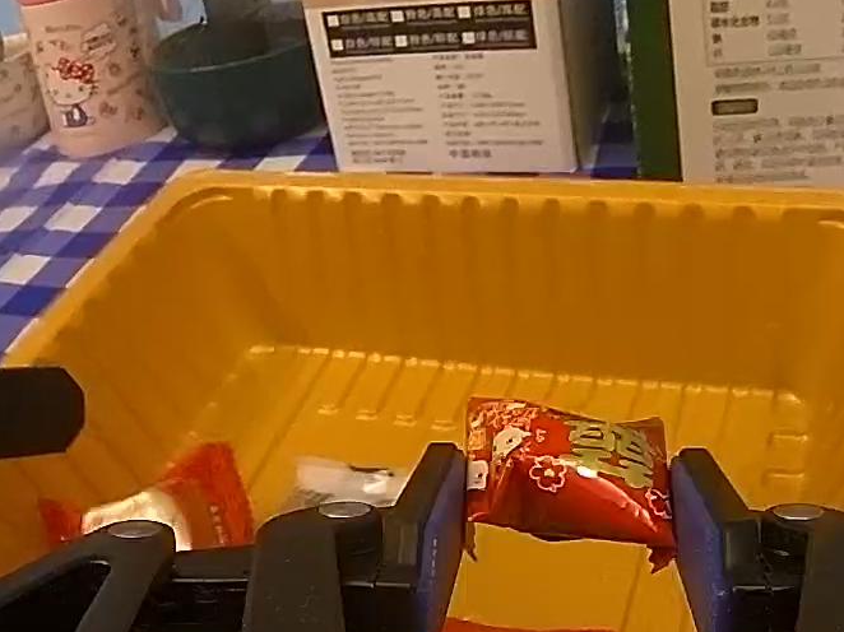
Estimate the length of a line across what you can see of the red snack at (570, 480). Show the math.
True size ≈ 2.0 cm
Endpoints: (562, 541), (579, 415)
Size in pixels = √((579 − 562)² + (541 − 415)²) = 127 px
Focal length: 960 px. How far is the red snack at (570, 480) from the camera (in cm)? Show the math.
Depth = focal length × true size ÷ size in pixels = 960 × 2.0 ÷ 127 = 15.1 cm
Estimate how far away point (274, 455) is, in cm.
31.7
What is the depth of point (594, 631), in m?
0.239
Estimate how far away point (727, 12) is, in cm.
34.4
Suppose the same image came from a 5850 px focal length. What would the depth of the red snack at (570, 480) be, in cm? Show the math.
Depth = focal length × true size ÷ size in pixels = 5850 × 2.0 ÷ 127 = 92.1 cm
